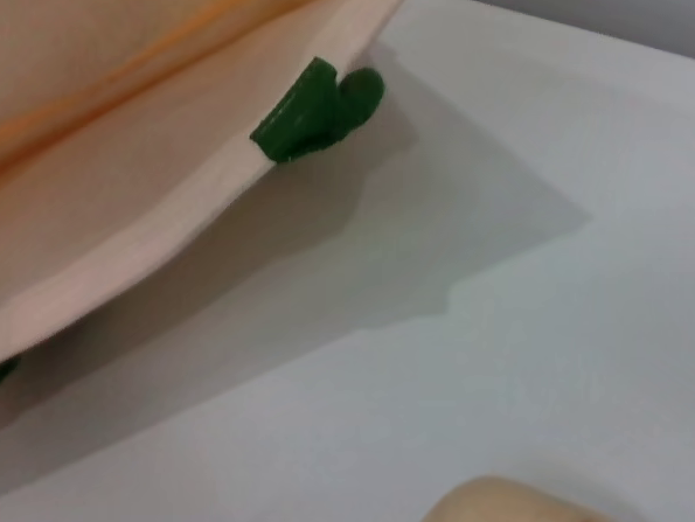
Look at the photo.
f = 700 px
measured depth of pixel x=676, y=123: 340 millimeters.
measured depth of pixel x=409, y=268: 310 millimeters.
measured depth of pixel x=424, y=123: 389 millimeters.
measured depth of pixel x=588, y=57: 399 millimeters.
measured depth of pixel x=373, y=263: 318 millimeters.
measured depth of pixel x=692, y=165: 317 millimeters.
